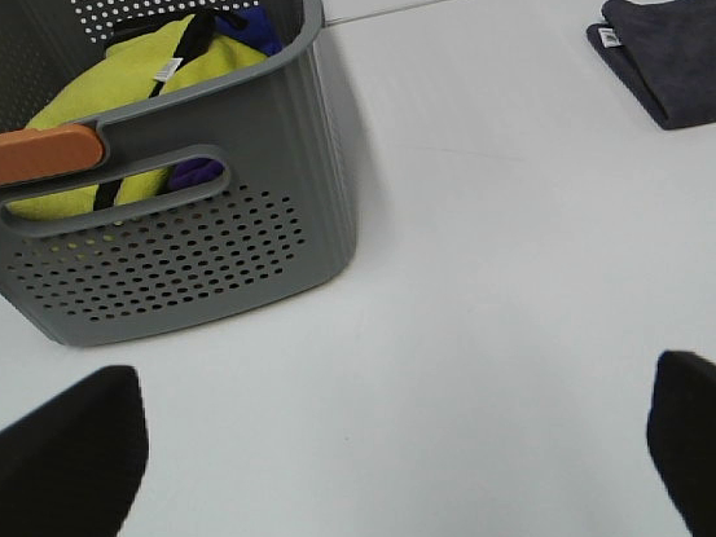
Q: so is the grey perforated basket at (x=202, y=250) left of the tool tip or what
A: yes
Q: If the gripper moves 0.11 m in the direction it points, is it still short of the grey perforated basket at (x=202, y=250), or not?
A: yes
